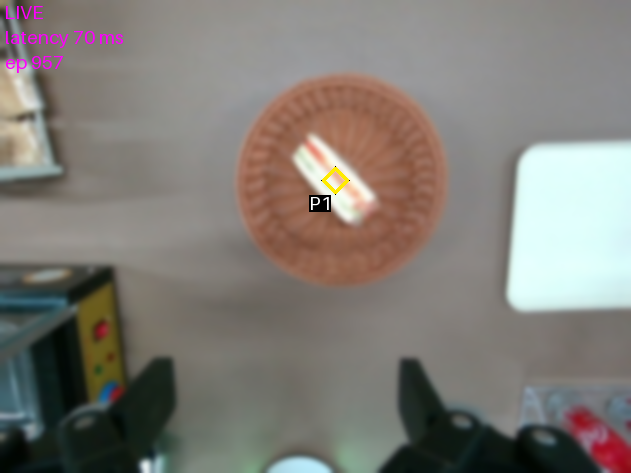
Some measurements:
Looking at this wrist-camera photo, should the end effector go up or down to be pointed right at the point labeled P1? up
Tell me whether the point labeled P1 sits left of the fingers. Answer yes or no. no
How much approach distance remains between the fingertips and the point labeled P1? about 13.3 inches
